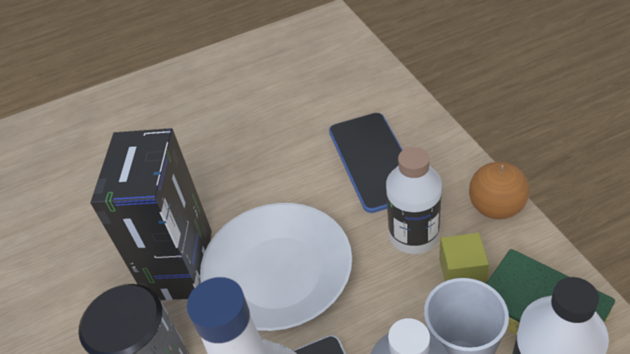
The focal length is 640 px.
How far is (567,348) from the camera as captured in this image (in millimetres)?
464

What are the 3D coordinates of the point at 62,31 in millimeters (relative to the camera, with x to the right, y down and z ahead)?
(-1070, -615, 2725)

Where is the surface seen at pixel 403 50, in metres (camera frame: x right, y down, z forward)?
(0.326, -0.469, 2.377)

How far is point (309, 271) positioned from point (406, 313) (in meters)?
0.114

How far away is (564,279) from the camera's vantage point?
0.461 m

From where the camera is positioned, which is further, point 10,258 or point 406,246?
point 10,258

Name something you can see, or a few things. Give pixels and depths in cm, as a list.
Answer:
- bottle (413, 202): 63.7 cm
- phone (368, 156): 79.4 cm
- box (152, 211): 58.3 cm
- plate (282, 262): 70.8 cm

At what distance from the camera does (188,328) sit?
670 mm

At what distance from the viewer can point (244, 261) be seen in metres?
0.714

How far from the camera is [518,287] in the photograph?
623 mm

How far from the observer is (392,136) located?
2.668 feet

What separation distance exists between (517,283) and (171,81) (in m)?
0.580

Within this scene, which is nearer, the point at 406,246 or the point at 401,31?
the point at 406,246

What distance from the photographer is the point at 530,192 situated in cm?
186.5

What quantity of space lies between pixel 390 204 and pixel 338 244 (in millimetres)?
77

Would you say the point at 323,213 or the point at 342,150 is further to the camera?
the point at 342,150

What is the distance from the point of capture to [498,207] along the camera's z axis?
683 millimetres

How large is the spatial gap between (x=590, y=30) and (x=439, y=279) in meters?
1.974
